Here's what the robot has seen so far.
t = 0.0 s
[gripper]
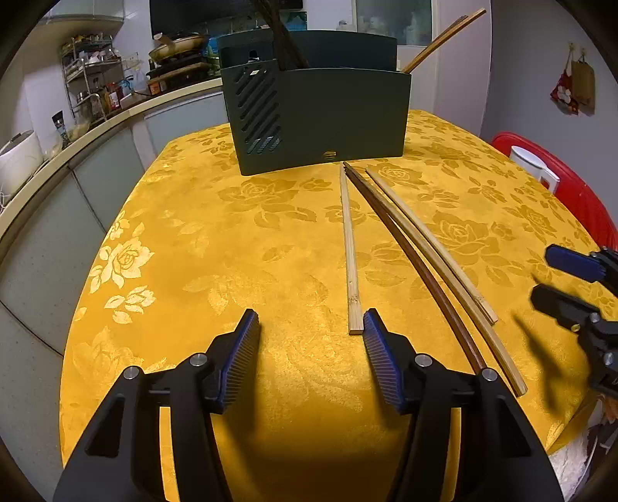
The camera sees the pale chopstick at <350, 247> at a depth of 16.5 centimeters.
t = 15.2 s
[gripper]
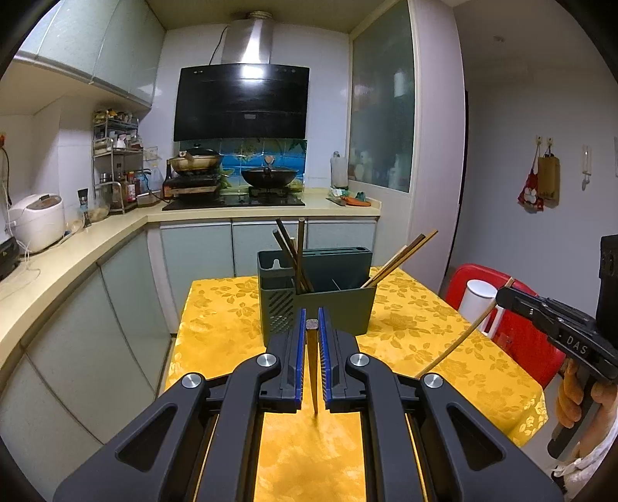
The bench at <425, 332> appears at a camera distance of 46.1 centimeters.
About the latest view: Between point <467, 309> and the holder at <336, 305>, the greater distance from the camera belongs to point <467, 309>.
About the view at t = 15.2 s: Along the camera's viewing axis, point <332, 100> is 143.8 centimeters out.
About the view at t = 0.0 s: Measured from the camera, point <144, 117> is 69.5 centimeters away.
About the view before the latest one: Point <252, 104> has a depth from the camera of 19.8 centimeters.
